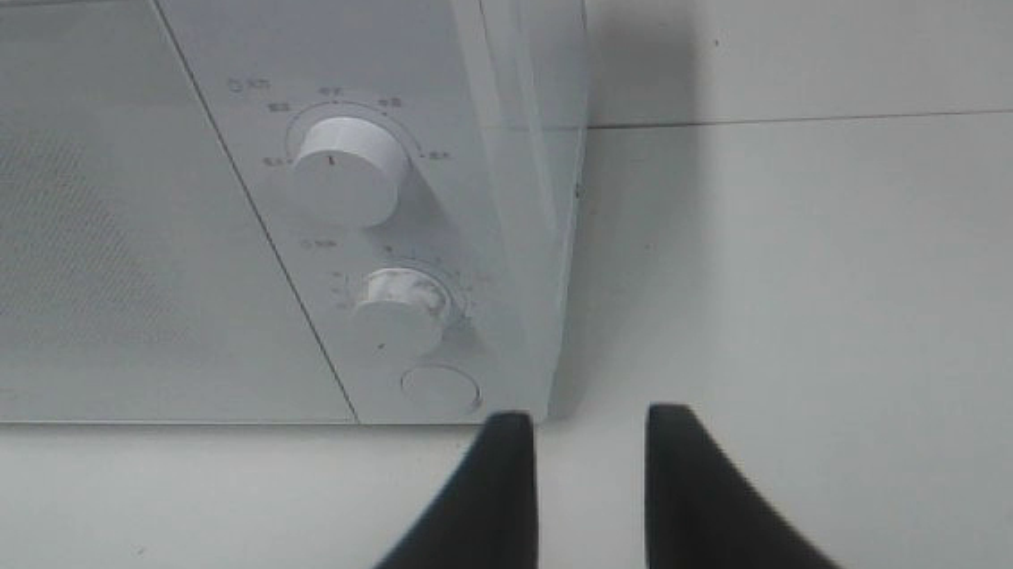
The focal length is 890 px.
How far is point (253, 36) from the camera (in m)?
0.270
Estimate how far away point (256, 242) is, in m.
0.338
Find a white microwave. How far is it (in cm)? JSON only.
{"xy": [296, 79], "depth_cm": 28.1}
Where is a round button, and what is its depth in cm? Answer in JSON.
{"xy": [351, 165], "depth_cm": 28.5}
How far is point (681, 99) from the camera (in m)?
0.603
